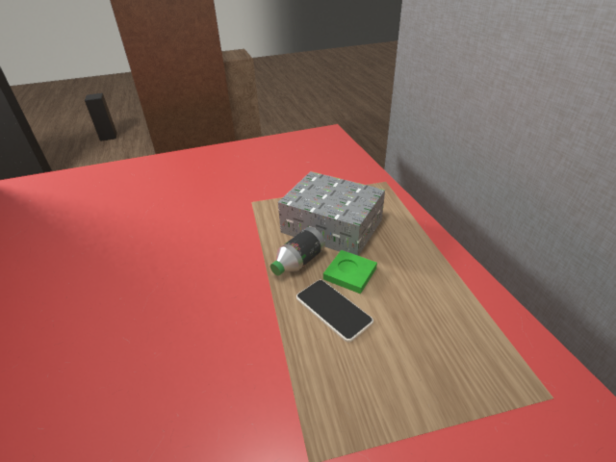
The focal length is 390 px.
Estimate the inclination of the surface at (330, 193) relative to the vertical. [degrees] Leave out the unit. 90
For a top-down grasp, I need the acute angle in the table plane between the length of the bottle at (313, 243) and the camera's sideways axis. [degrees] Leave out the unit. 50
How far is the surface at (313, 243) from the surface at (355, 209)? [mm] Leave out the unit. 124
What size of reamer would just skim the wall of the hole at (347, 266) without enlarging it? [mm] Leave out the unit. 43
